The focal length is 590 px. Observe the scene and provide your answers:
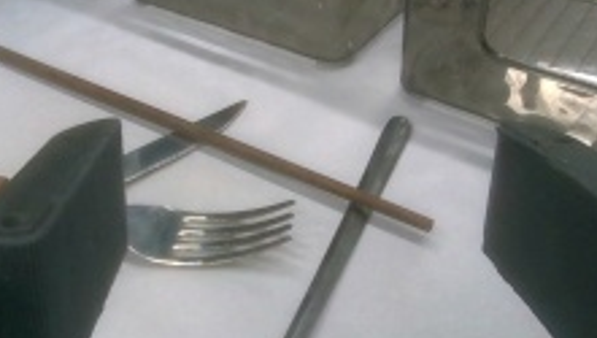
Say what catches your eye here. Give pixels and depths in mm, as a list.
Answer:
- fork (206, 231): 209 mm
- spoon (344, 225): 208 mm

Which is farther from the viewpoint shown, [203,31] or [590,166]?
[203,31]

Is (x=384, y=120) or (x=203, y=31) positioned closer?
(x=384, y=120)

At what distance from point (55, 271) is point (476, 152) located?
191mm

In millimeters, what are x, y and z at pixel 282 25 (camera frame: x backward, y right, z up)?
(-276, -8, 68)

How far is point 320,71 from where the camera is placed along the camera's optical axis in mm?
275

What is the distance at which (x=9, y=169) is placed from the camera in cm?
24.0

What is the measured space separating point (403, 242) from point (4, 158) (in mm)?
170

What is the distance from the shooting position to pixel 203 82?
10.83 inches

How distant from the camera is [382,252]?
7.88 inches

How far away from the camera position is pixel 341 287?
19.1 cm

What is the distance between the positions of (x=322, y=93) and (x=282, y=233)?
81 millimetres

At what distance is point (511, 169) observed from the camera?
0.098 m

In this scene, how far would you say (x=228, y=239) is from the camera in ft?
0.674

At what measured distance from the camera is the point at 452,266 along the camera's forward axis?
0.196 m

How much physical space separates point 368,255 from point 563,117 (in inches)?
3.46

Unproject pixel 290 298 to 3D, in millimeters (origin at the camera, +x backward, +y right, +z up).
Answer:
(-190, -3, -41)

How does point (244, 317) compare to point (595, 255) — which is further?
point (244, 317)
